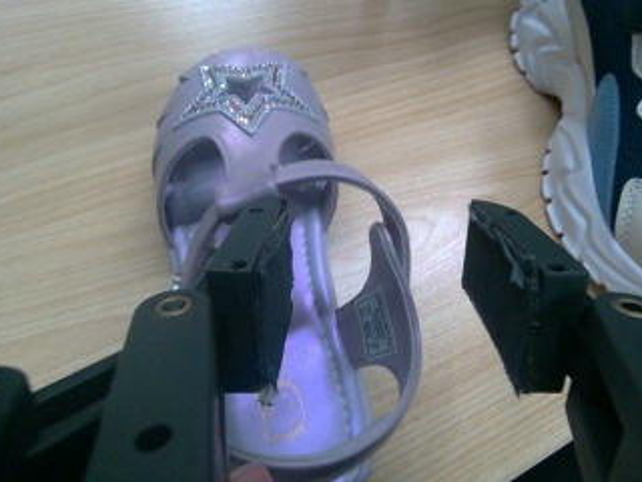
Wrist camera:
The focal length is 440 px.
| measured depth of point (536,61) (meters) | 0.238 |
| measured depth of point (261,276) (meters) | 0.080 |
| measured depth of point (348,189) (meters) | 0.197 |
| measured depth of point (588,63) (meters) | 0.196 |
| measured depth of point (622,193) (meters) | 0.166 |
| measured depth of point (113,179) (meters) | 0.189 |
